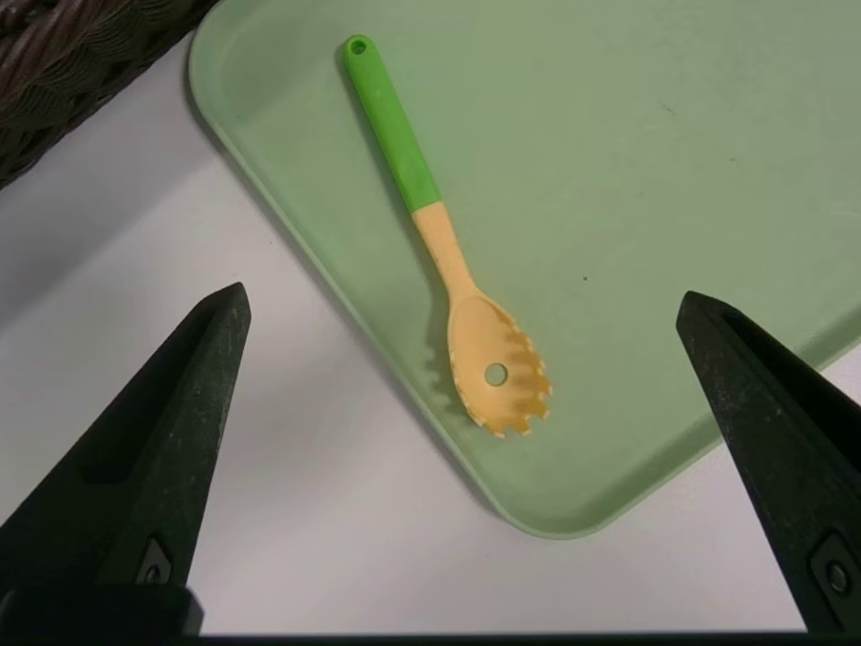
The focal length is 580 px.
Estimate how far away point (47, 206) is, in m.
0.249
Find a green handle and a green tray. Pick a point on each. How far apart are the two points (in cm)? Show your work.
Green handle: at (360, 52), depth ≈ 23.6 cm
Green tray: at (723, 149), depth ≈ 24.3 cm
Difference across the image ≈ 15.8 cm
Depth difference = 24.3 - 23.6 = 0.7 cm
Distance = √(difference across the image² + depth difference²) = √(15.8² + 0.7²) = 15.8 cm
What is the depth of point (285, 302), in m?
0.249
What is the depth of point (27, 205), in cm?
24.9
